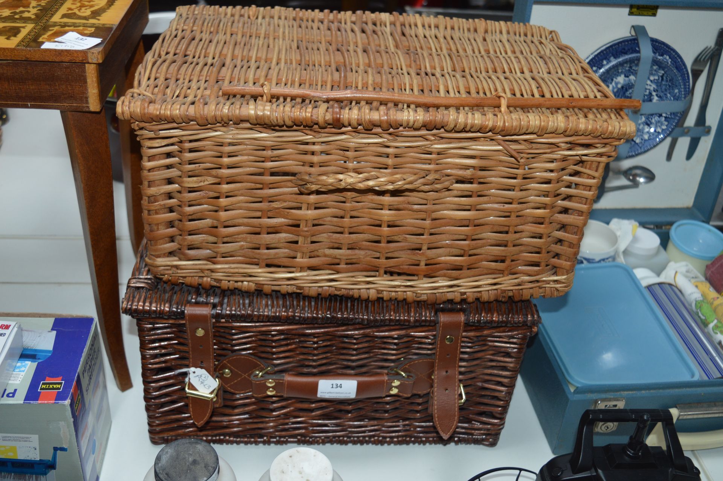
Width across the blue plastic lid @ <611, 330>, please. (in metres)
roughly 0.140 metres

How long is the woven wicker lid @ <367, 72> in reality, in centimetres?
That's around 46.8 centimetres.

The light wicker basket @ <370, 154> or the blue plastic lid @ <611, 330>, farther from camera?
The blue plastic lid is further away.

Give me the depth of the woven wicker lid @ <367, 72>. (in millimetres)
1056 millimetres, roughly.

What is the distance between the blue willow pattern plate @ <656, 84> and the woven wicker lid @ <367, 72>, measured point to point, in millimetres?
~506 millimetres

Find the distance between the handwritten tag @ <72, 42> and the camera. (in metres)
Estimated at 1.028 metres.

